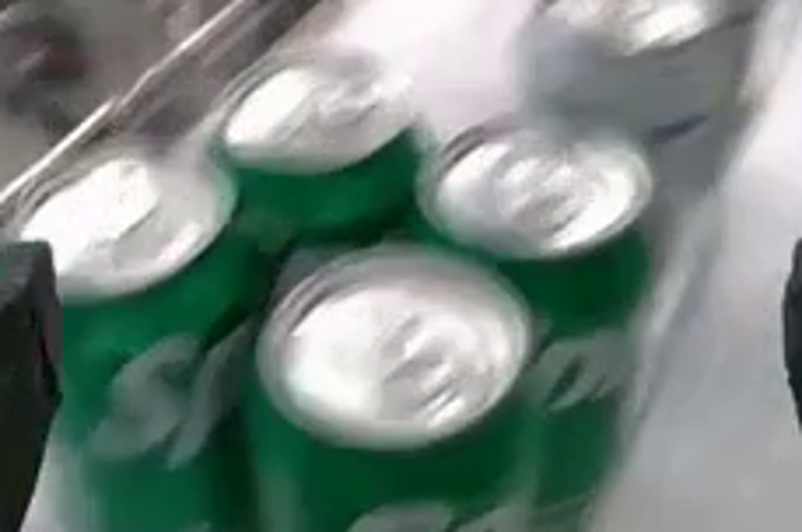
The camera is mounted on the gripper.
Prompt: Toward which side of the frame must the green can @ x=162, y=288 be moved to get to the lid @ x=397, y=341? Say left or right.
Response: right

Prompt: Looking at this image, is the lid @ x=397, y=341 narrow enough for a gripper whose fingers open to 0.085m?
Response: yep

